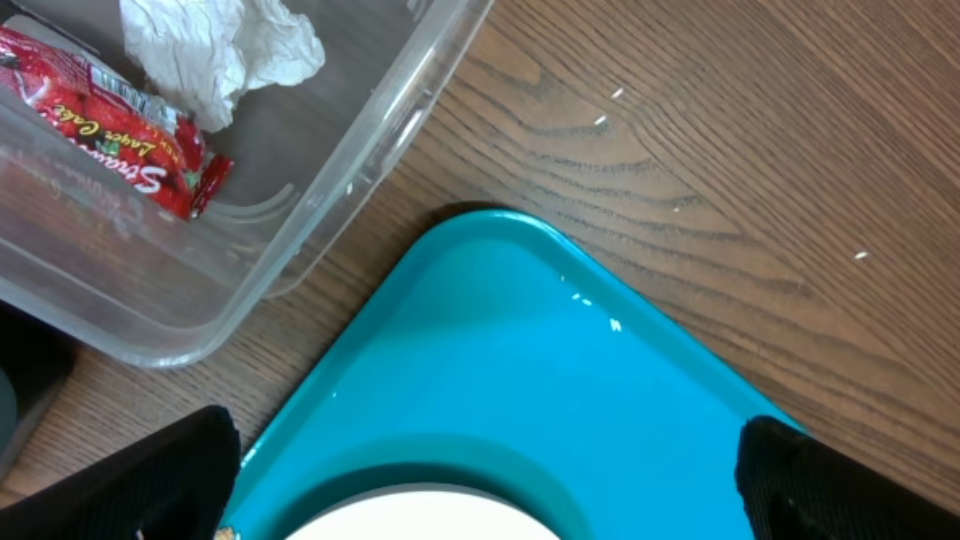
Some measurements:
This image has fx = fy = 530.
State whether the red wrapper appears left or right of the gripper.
Left.
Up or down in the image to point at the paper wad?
Up.
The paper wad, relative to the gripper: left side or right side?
Left.
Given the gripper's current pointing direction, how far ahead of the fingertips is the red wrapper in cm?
12 cm.
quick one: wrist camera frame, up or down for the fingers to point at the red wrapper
Up.
